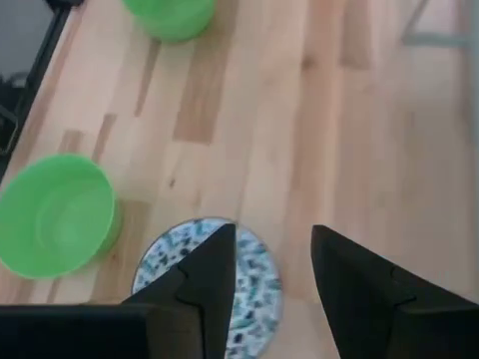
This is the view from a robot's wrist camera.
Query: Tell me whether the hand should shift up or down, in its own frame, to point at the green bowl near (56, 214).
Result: Down
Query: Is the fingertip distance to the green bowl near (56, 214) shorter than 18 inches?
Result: Yes
